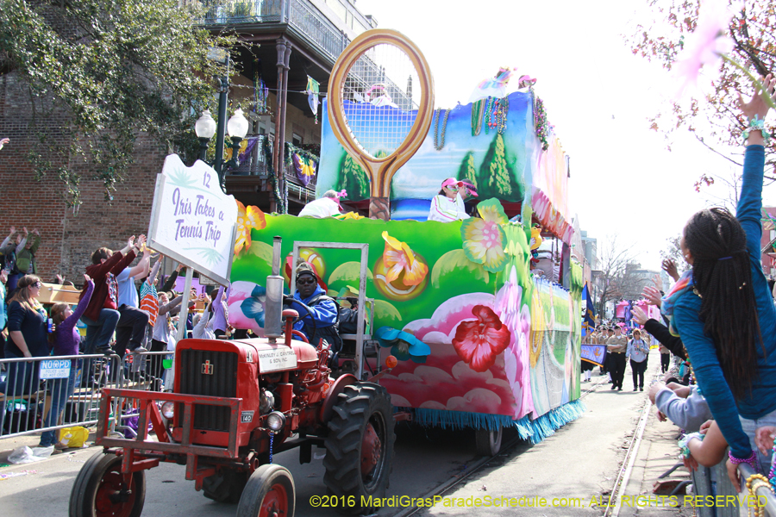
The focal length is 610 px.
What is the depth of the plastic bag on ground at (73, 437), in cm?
698.0
